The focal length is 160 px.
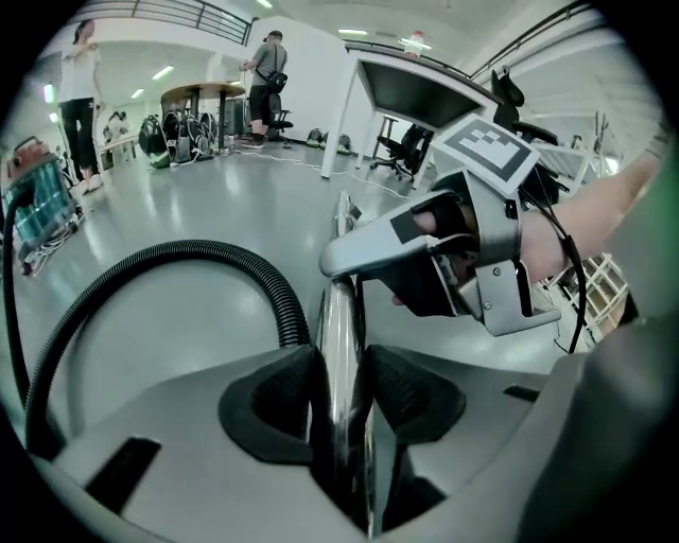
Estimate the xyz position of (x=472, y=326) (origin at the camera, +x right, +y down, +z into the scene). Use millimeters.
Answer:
(296, 129, 284)

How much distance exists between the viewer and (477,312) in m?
0.082

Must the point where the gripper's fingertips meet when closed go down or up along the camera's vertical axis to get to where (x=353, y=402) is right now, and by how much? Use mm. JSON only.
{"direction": "down", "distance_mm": 26}

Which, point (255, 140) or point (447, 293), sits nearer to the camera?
point (447, 293)

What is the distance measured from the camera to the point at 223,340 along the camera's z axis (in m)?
0.176

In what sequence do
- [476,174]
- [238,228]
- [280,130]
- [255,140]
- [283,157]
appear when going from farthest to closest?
1. [280,130]
2. [255,140]
3. [283,157]
4. [238,228]
5. [476,174]

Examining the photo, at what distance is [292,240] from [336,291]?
0.290m

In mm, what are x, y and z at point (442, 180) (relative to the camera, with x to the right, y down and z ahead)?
(65, -55, 83)

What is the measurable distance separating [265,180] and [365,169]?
4.699 feet

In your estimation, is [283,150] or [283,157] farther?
[283,150]

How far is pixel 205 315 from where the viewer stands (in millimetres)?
193

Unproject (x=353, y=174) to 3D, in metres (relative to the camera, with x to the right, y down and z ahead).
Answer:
(0.125, -0.782, 1.229)

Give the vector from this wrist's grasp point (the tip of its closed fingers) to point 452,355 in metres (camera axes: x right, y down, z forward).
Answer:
(0.191, 0.101, 0.116)

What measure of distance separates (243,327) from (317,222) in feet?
1.167

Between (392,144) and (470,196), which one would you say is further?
(392,144)

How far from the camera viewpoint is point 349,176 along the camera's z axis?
1.124 metres

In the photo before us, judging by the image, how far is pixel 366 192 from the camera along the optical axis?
871 mm

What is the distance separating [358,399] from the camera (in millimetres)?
80

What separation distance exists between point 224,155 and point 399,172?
2109 millimetres

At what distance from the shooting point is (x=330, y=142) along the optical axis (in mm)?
747

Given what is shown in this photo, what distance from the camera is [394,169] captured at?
2.253 m

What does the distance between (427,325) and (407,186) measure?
1.788 metres

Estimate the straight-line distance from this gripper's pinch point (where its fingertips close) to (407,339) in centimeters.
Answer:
18.1

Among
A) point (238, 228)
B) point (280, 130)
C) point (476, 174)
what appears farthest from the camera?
point (280, 130)

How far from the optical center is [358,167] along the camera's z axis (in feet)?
5.557

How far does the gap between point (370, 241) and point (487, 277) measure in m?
0.079

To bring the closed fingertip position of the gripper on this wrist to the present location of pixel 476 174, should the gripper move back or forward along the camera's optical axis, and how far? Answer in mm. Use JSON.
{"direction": "back", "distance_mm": 41}
